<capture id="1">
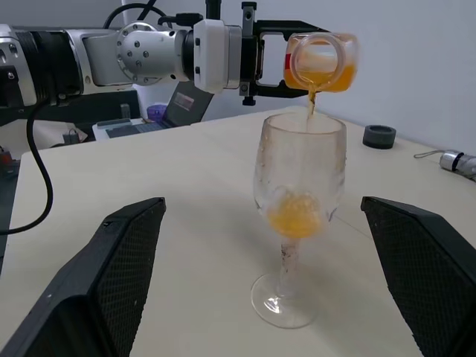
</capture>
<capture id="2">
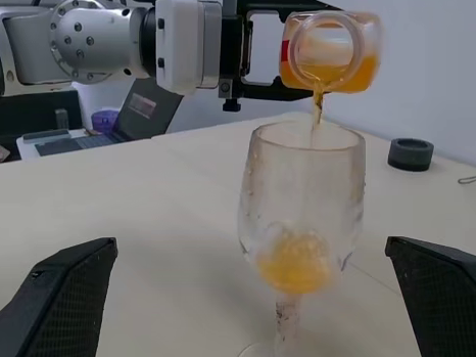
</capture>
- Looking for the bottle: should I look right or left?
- right
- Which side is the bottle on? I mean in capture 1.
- right
